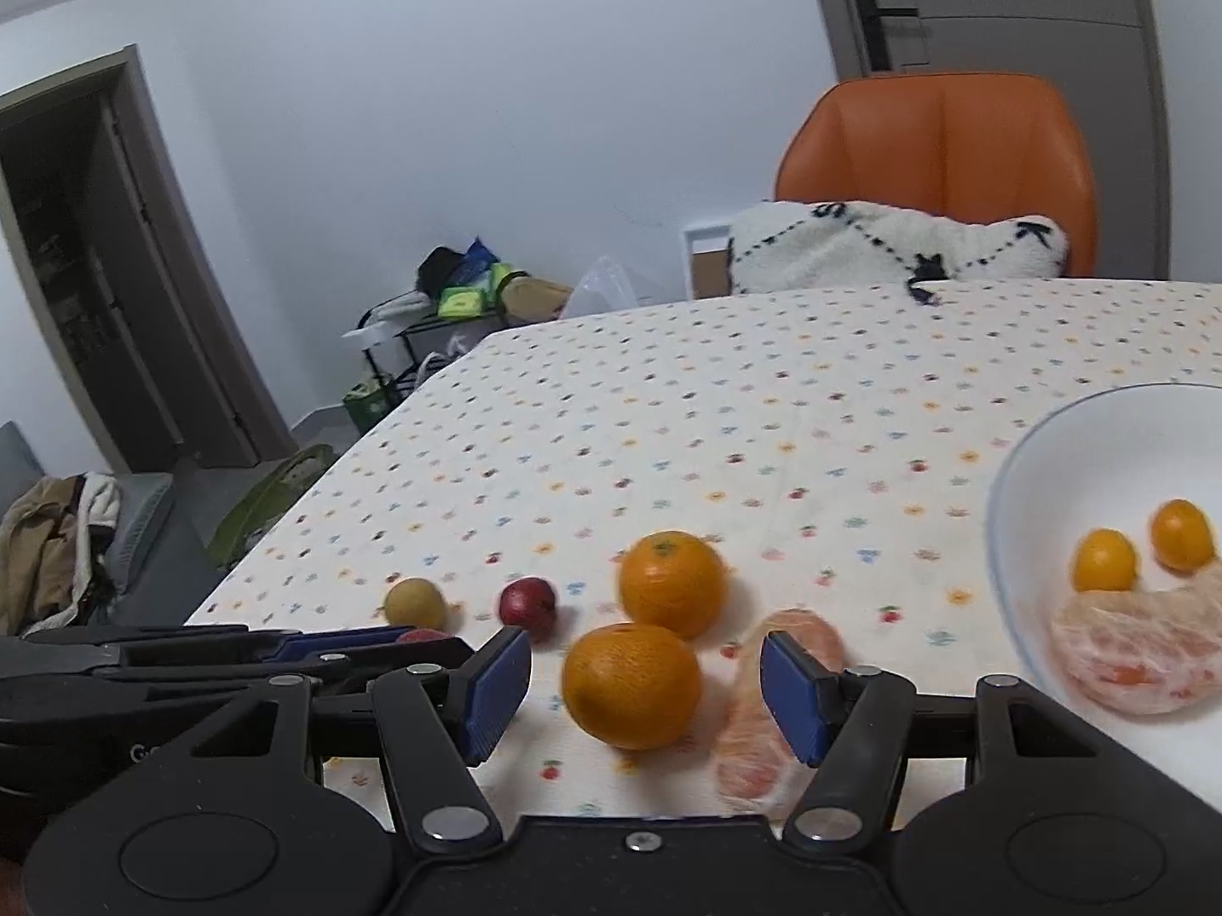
farther of the white plate near [1115, 453] and the whole orange near [632, 680] = the white plate
grip width for the whole orange near [632, 680] = 39 millimetres
